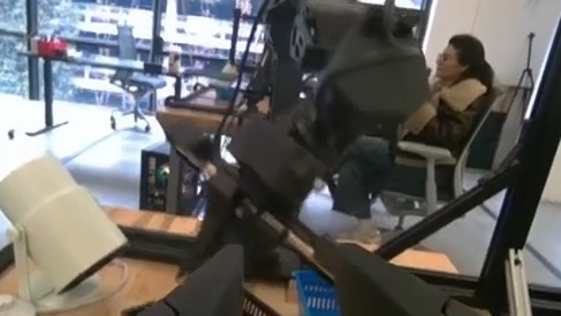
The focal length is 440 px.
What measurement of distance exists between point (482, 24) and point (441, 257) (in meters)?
3.48

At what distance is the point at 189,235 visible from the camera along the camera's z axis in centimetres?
75.1

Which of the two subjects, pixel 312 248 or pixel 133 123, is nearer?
pixel 312 248

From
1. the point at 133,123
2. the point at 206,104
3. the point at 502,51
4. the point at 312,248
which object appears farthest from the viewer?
the point at 133,123

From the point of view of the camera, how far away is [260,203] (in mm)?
320

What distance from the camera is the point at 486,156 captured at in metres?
3.98

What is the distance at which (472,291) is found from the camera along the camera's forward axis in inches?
27.37

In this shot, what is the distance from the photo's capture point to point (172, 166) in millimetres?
2112

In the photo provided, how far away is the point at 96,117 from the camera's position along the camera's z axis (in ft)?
14.39

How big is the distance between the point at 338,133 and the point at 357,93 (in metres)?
0.06

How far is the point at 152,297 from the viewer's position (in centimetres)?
57.9

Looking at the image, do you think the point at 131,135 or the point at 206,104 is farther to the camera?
the point at 131,135

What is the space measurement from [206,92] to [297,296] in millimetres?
2053

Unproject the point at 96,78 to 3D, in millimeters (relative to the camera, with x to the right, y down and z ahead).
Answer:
(-1814, -776, 4227)

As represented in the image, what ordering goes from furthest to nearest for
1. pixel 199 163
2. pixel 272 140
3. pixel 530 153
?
1. pixel 530 153
2. pixel 199 163
3. pixel 272 140

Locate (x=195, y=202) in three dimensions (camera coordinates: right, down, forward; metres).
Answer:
(-0.479, 0.252, 2.420)

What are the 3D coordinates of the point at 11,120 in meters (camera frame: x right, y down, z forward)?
(-2.578, -0.361, 4.035)

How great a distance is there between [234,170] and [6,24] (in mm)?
4783

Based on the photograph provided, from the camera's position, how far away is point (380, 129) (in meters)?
0.30

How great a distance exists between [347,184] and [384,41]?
6.248 ft

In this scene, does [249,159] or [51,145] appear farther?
[51,145]

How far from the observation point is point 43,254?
0.49 meters

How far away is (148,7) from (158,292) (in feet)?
12.87
